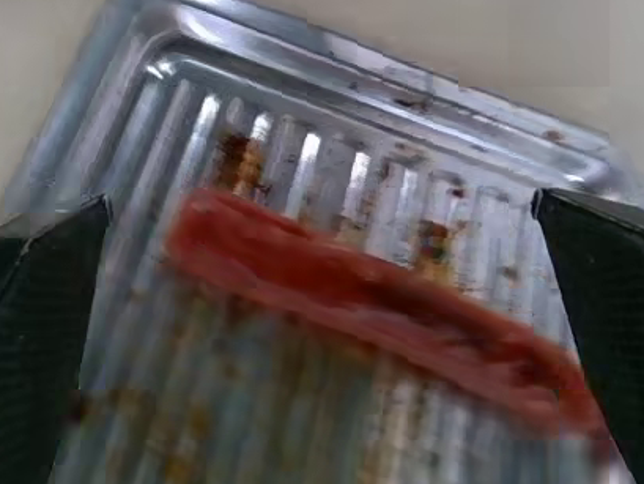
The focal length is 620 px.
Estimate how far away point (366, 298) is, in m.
0.132
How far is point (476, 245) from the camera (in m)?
0.150
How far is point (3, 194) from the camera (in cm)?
13.1
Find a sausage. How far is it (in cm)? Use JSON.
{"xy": [384, 308], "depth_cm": 13.3}
